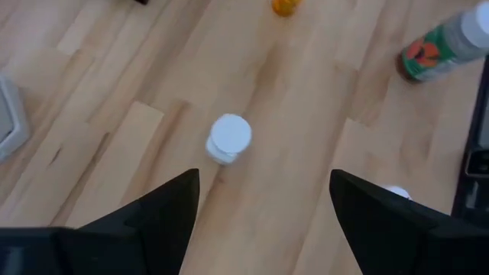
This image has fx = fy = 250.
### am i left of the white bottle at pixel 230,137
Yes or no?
No

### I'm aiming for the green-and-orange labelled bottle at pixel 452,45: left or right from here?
Right

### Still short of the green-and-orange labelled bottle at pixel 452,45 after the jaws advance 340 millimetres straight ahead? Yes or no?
No

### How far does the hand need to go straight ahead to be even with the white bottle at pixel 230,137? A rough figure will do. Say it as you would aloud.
One hundred thirty-three millimetres

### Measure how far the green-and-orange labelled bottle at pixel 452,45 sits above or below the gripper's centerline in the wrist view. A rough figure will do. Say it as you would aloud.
Up: sixty-two millimetres

